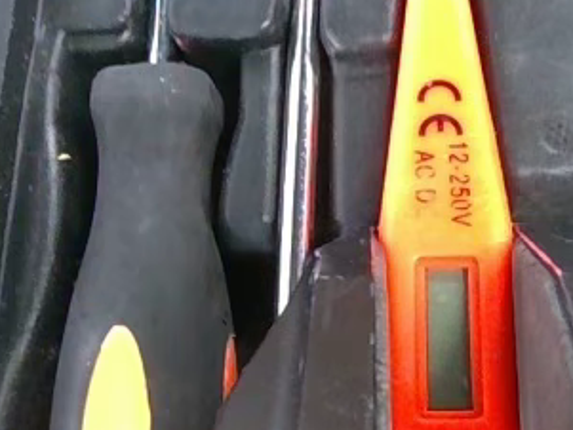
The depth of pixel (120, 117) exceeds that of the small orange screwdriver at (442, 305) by 23mm.
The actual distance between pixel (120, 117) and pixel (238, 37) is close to 21mm.
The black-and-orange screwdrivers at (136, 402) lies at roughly 97mm from the camera.
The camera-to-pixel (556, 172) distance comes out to 98mm.
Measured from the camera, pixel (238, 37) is 114mm away.
